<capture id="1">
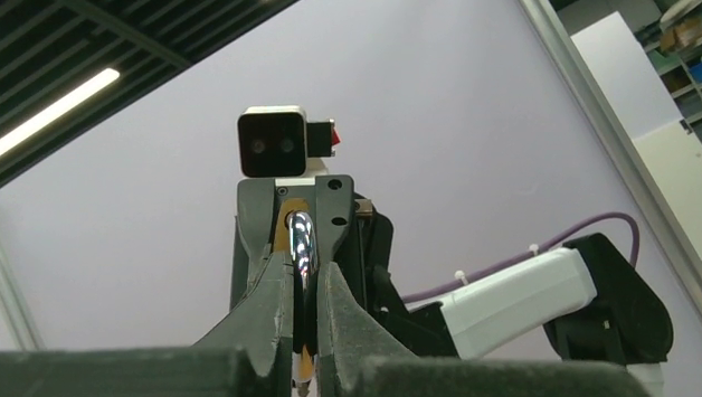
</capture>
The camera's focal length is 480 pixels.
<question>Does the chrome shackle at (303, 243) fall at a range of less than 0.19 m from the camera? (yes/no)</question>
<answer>Yes.</answer>
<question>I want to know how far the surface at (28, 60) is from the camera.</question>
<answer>Along the camera's viewing axis, the surface at (28, 60) is 2.890 m out.</answer>
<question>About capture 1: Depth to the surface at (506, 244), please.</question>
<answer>The camera is separated from the surface at (506, 244) by 0.705 m.</answer>
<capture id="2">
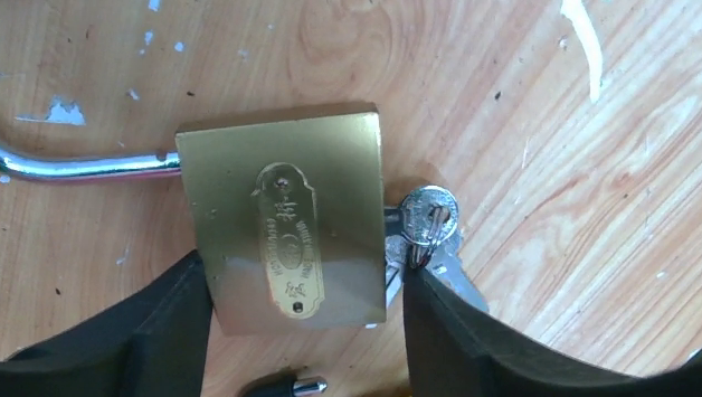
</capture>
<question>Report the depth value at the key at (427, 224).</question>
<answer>The z-distance from the camera to the key at (427, 224) is 0.142 m.</answer>
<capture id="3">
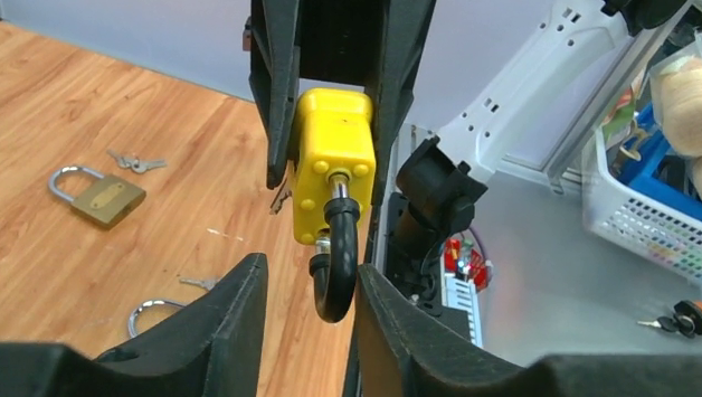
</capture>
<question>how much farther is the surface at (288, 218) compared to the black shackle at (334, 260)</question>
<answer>Relative to the camera, the surface at (288, 218) is deeper than the black shackle at (334, 260) by 0.466 m.</answer>
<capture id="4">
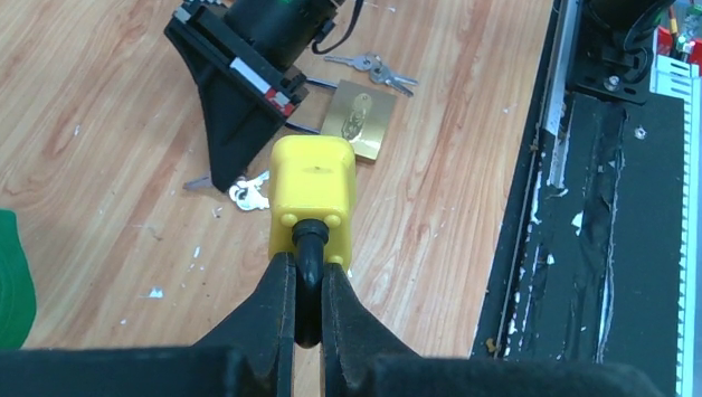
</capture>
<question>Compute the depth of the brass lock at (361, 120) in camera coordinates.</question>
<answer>The distance between the lens and the brass lock at (361, 120) is 0.400 m.</answer>
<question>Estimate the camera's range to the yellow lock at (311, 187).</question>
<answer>In this image, the depth of the yellow lock at (311, 187) is roughly 0.143 m.</answer>
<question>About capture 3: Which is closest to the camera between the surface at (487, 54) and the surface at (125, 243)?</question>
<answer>Checking the surface at (487, 54) against the surface at (125, 243), the one with less depth is the surface at (125, 243).</answer>
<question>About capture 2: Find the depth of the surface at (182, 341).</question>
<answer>From the lens, the surface at (182, 341) is about 0.099 m away.</answer>
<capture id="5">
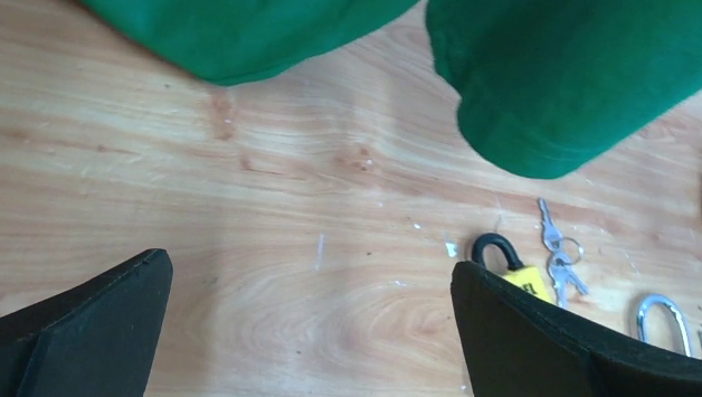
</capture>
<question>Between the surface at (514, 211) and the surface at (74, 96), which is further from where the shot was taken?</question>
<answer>In terms of distance to the camera, between the surface at (74, 96) and the surface at (514, 211) the larger belongs to the surface at (514, 211).</answer>
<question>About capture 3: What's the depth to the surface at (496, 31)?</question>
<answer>The surface at (496, 31) is at a depth of 0.745 m.</answer>
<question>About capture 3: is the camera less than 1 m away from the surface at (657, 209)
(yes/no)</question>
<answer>Yes.</answer>
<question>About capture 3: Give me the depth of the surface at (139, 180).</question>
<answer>The z-distance from the camera to the surface at (139, 180) is 0.567 m.</answer>
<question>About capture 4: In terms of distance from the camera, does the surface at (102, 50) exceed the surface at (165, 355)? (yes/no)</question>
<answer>Yes.</answer>
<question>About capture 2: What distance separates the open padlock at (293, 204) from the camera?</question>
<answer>In camera coordinates, the open padlock at (293, 204) has a depth of 0.121 m.</answer>
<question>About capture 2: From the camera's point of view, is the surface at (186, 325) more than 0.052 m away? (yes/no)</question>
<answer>Yes.</answer>
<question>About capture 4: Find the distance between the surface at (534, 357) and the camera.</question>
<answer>The surface at (534, 357) has a depth from the camera of 0.348 m.</answer>
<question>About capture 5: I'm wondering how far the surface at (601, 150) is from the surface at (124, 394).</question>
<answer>The distance of the surface at (124, 394) from the surface at (601, 150) is about 0.182 m.</answer>
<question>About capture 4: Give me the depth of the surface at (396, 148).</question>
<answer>Seen from the camera, the surface at (396, 148) lies at a depth of 0.408 m.</answer>
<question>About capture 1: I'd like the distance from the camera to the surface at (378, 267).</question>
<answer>From where the picture was taken, the surface at (378, 267) is about 0.339 m away.</answer>
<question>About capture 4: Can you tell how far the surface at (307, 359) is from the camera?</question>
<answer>The surface at (307, 359) appears at a camera distance of 0.330 m.</answer>
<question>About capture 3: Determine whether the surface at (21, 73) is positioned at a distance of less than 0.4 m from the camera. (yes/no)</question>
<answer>No.</answer>
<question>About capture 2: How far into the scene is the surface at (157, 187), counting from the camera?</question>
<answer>In camera coordinates, the surface at (157, 187) has a depth of 0.134 m.</answer>
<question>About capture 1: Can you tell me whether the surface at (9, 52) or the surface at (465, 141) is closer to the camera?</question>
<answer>Measured from the camera, the closer of the surface at (9, 52) and the surface at (465, 141) is the surface at (465, 141).</answer>
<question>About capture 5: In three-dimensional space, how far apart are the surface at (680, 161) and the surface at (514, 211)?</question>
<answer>Taking depth into account, the surface at (680, 161) and the surface at (514, 211) are 0.218 m apart.</answer>
